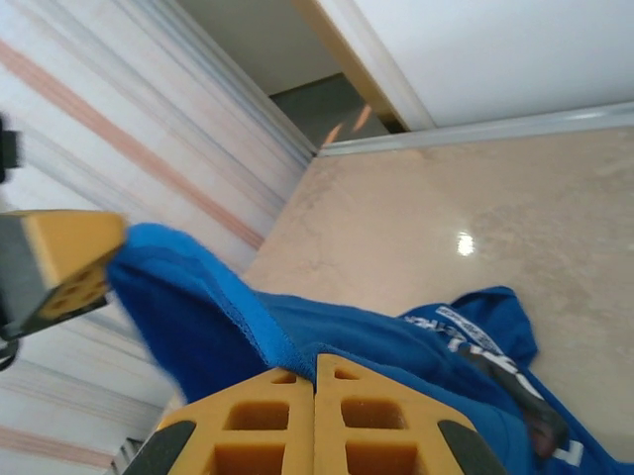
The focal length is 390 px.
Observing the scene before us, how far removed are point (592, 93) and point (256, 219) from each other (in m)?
0.655

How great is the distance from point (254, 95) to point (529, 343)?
2.297 feet

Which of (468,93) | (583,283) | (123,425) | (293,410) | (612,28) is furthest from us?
(123,425)

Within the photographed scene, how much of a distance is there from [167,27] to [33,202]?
39.8cm

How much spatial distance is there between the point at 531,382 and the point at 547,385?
25 millimetres

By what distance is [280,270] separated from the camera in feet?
2.438

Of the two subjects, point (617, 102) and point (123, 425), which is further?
point (123, 425)

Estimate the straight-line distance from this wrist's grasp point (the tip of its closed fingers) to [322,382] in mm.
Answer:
17

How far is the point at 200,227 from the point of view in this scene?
32.30 inches

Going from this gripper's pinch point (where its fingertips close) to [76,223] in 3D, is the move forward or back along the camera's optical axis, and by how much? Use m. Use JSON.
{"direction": "forward", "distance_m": 0.091}

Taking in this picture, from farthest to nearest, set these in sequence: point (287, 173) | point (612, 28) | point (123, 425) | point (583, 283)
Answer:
point (287, 173) → point (123, 425) → point (612, 28) → point (583, 283)

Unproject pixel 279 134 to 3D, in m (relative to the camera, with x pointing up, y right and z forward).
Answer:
(0.232, -0.080, 0.895)

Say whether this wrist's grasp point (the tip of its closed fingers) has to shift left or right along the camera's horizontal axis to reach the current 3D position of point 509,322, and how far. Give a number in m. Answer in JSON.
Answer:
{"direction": "right", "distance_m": 0.199}

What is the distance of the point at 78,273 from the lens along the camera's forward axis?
0.603 ft

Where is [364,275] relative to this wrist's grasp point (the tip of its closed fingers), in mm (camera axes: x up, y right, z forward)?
(-28, 74, 498)

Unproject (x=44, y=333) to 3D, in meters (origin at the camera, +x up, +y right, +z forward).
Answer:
(-0.170, -0.466, 0.665)

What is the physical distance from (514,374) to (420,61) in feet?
1.696

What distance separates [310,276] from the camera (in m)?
0.673

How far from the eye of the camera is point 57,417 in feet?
2.269

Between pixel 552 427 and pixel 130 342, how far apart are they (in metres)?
0.710

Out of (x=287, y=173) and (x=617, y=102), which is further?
(x=287, y=173)

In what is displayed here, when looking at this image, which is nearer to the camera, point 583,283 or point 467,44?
point 583,283

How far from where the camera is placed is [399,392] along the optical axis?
0.241 ft

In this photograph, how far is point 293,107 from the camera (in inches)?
133.24

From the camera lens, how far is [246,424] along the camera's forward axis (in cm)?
7.3

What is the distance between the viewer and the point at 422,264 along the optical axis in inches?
20.95

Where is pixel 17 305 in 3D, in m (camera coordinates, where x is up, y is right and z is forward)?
(-0.034, -0.143, 0.186)
